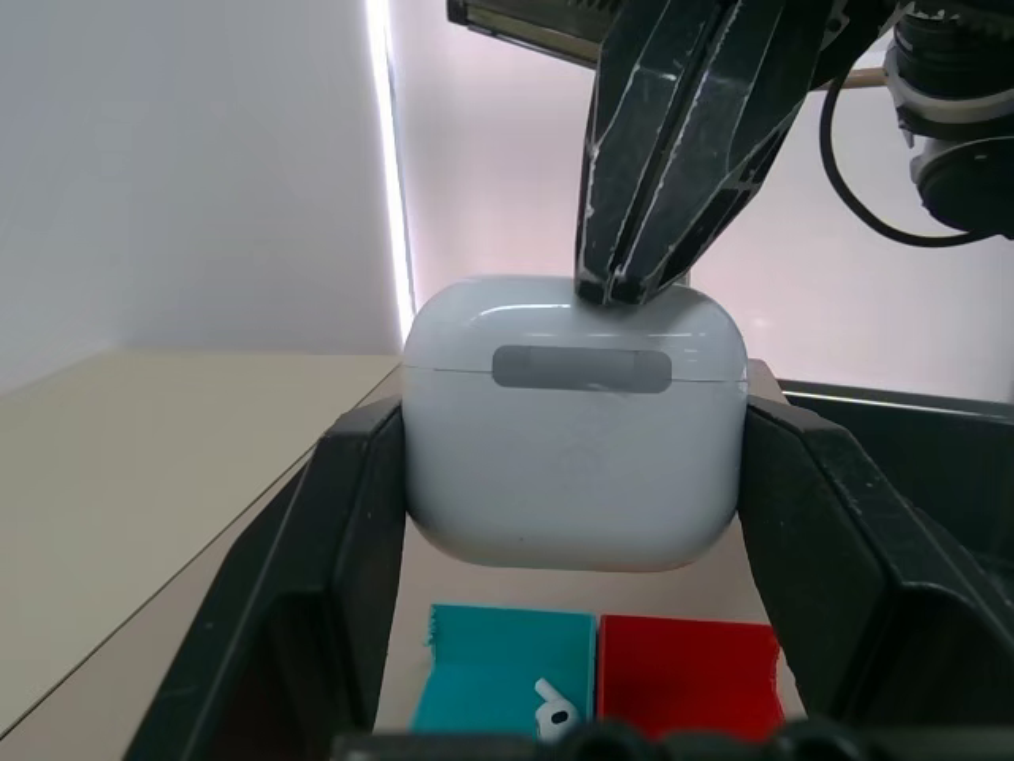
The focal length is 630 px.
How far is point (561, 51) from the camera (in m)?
0.125
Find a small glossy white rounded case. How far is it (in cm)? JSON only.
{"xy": [575, 428], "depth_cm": 8.6}
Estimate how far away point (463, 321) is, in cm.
8.7
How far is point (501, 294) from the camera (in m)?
0.088
